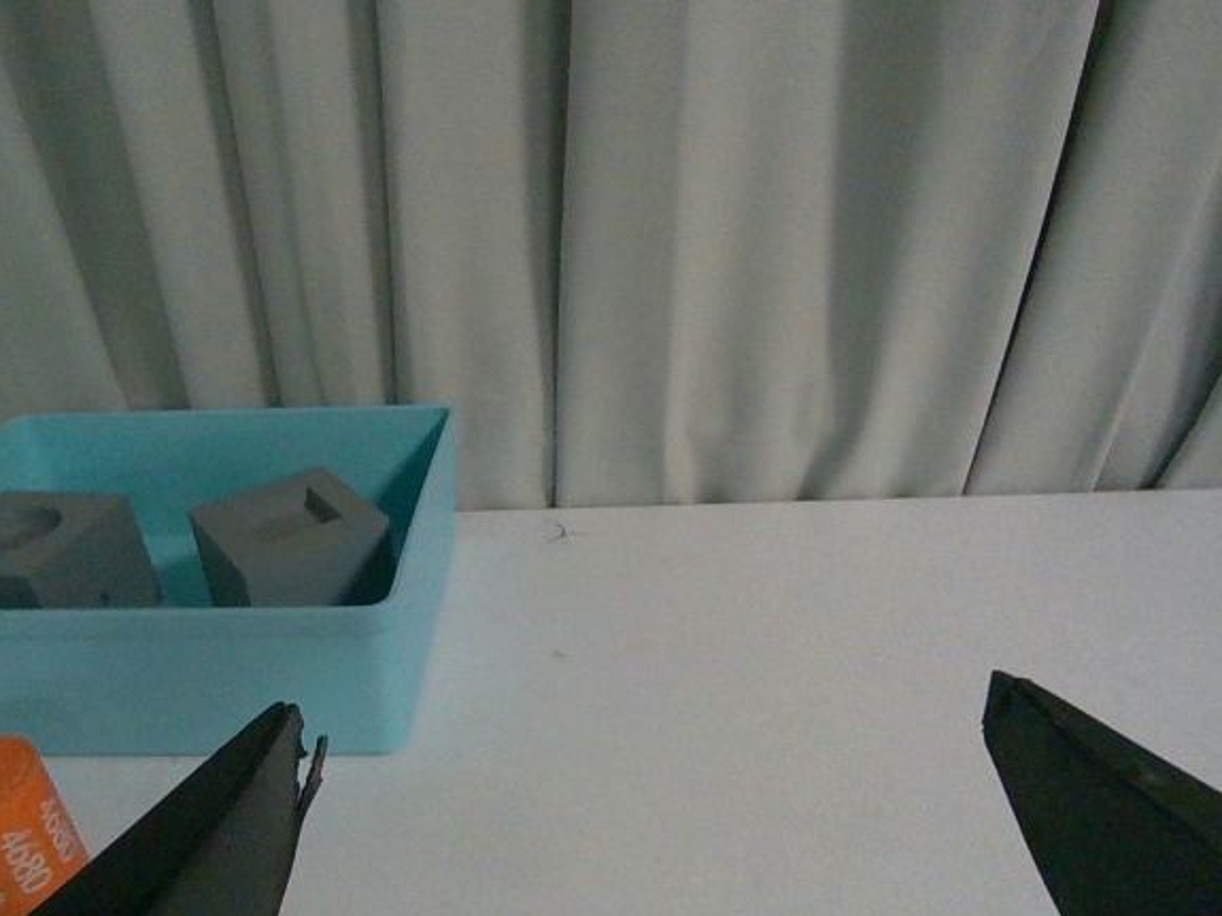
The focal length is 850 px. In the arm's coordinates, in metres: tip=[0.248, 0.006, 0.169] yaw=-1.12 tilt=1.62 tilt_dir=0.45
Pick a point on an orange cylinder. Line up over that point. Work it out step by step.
Orange cylinder: pixel (1, 836)
Spot straight below the gripper: below the image
Gap right in the image ≈ -0.231 m
Gap up in the image ≈ 0.156 m
Image right, in the arm's axes = (cos(yaw), sin(yaw)) = (cos(-1.12), sin(-1.12)) = (0.436, -0.900)
Image up, in the arm's axes = (-sin(yaw), cos(yaw)) = (0.900, 0.436)
Move = gap right × image right + gap up × image up = -0.231 × (0.436, -0.900) + 0.156 × (0.900, 0.436) = (0.040, 0.276) m
New position = tip + move = (0.248, 0.006) + (0.040, 0.276) = (0.288, 0.282) m
Length of the move = √(0.040² + 0.276²) = 0.279 m
Already lined up (within 0.02 m)? 0.279 ≥ 0.02, so no
